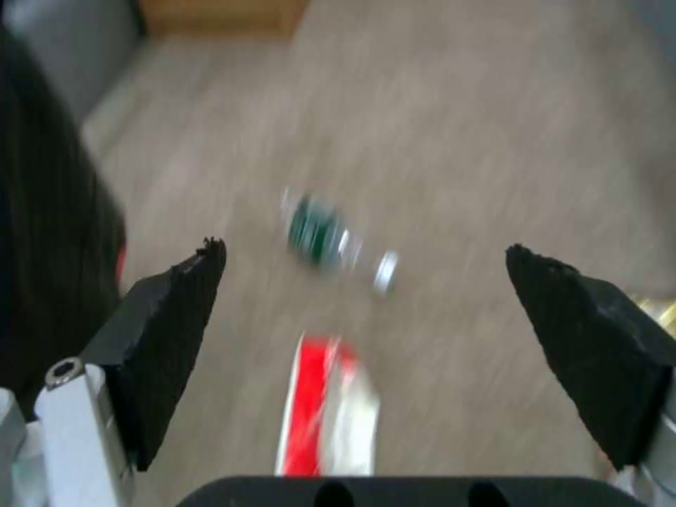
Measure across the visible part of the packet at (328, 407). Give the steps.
Physical size ≈ 10.1 cm
Edge pixels: (286, 404), (379, 412)
Size in the image = √((379 − 286)² + (412 − 404)²) = 93 px
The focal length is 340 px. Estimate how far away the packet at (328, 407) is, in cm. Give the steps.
Depth = focal length × physical size / size in the image = 340 × 10.1 / 93 = 36.9 cm
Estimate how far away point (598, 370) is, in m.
0.084
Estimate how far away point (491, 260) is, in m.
0.454
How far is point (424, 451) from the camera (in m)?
0.346
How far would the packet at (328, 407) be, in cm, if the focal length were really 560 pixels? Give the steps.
Depth = focal length × physical size / size in the image = 560 × 10.1 / 93 = 60.8 cm
